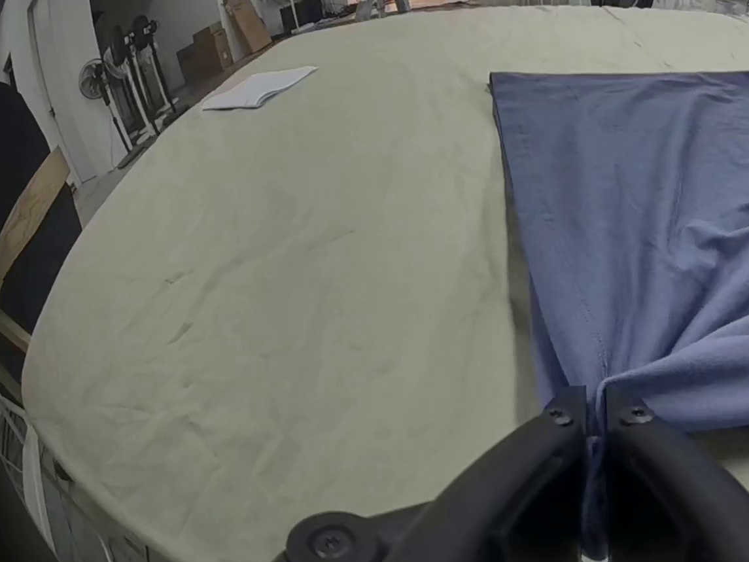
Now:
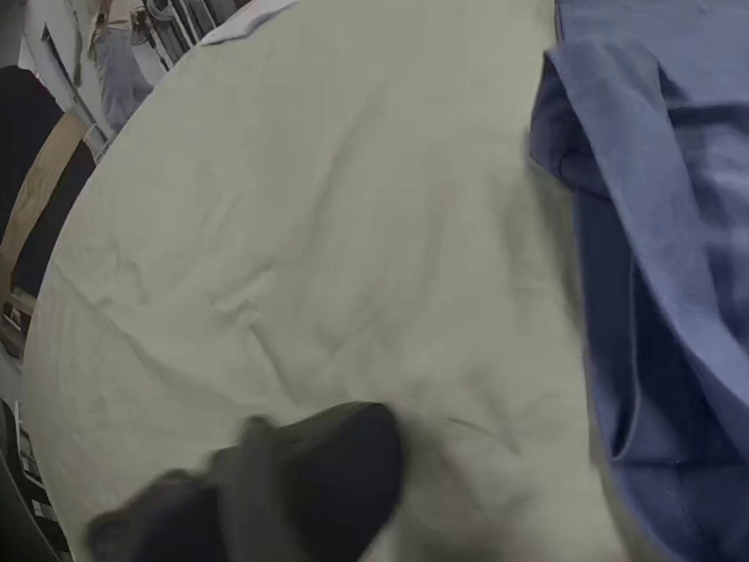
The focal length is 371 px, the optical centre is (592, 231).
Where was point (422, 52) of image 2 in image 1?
[417, 130]
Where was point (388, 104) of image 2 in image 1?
[406, 157]
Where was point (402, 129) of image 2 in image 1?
[419, 169]
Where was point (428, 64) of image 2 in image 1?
[423, 137]
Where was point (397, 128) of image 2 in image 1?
[415, 169]
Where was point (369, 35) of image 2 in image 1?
[376, 116]
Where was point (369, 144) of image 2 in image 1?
[401, 176]
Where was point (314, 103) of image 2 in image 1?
[353, 156]
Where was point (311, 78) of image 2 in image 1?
[343, 141]
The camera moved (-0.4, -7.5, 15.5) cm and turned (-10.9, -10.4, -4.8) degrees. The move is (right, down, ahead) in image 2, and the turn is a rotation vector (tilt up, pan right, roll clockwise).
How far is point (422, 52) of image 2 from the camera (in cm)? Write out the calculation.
In image 1: (417, 130)
Lens distortion: too large to triangulate
Depth ≈ 18.8 cm
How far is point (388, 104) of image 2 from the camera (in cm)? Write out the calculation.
In image 1: (406, 157)
Lens distortion: too large to triangulate
Depth ≈ 15.9 cm
